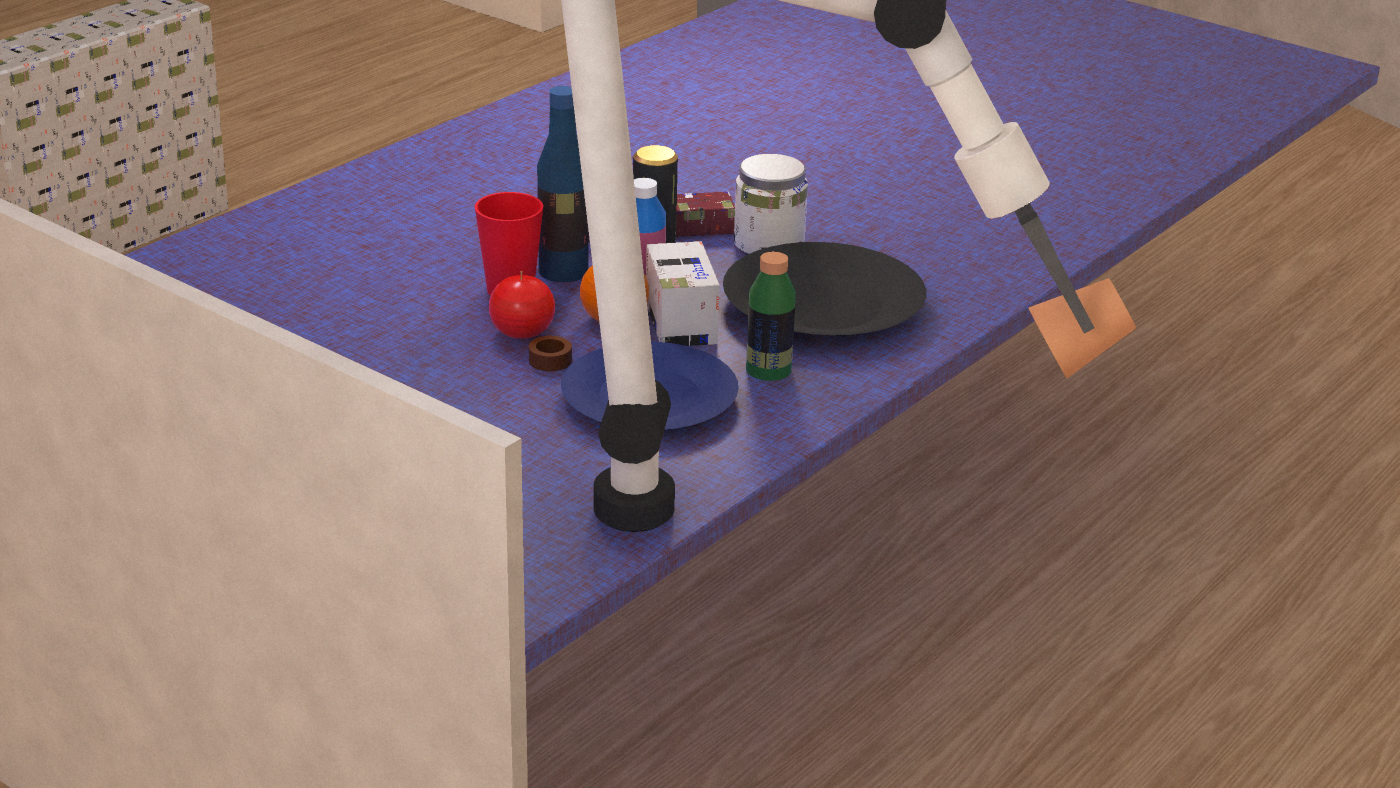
Seen from the camera, which is farther off, the box located at (x=682, y=293) or the spot at pixel (x=1006, y=173)? Reply in plain English. Between the box located at (x=682, y=293) and the spot at pixel (x=1006, y=173), the greater distance from the camera belongs to the box located at (x=682, y=293).
Does the gap between the lens and the cup located at (x=1070, y=331) exceed 3.9 meters? Reply YES or NO. NO
What is the direct line distance between the cup located at (x=1070, y=331) and the bottle located at (x=562, y=195)? Reply in plain English. As the crow flies, the cup located at (x=1070, y=331) to the bottle located at (x=562, y=195) is 0.77 meters.
Determine whether the spot at pixel (x=291, y=679) is located at a distance greater than 3 meters from the camera. Reply YES or NO. NO
please estimate depth for the bottle located at (x=562, y=195)
Reply in plain English. From the lens, the bottle located at (x=562, y=195) is about 2.46 meters away.
Tell me if the spot at pixel (x=958, y=386) is farther away than the spot at pixel (x=751, y=290). Reply YES or NO. YES
Give me the depth of the spot at pixel (x=582, y=254). Reply in plain English. Relative to the camera, the spot at pixel (x=582, y=254) sits at a depth of 2.51 meters.
